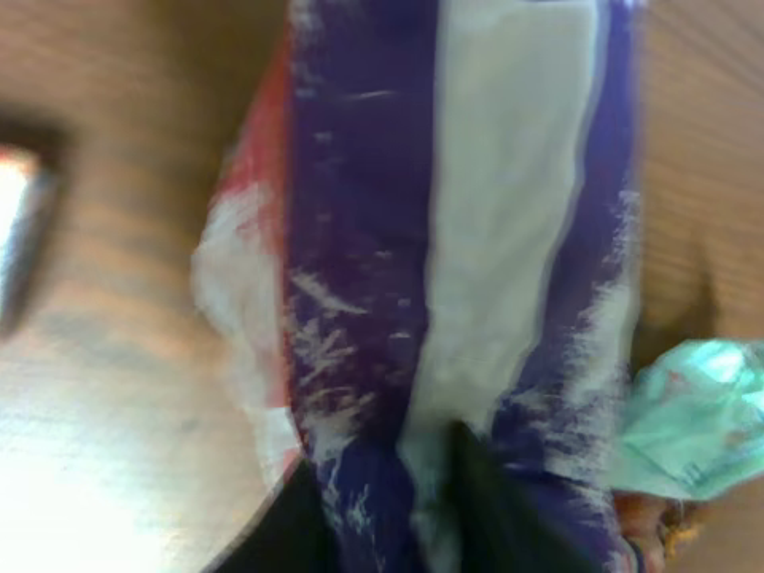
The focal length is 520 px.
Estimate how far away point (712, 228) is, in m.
0.273
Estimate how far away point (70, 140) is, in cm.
15.3
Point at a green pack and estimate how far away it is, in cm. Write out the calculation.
Position in the image: (720, 416)
Opposite edges: (705, 341), (719, 493)
Span in pixels = √((719 − 705)² + (493 − 341)²) = 153 px
Physical span ≈ 6.4 cm
Depth = focal length × physical span / span in pixels = 520 × 6.4 / 153 = 21.8 cm
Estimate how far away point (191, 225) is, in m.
0.167
